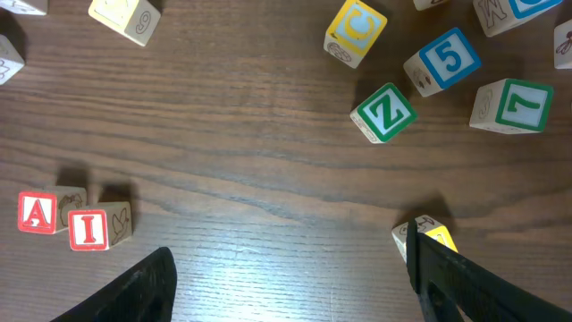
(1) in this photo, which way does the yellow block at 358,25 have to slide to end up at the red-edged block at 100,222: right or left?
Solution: left
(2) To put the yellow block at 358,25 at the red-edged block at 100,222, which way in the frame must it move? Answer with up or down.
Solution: down
